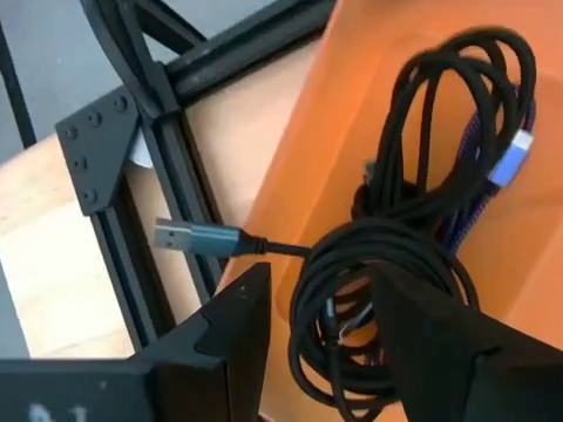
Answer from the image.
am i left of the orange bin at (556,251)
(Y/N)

Y

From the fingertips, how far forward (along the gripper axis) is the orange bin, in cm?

6.1 centimeters

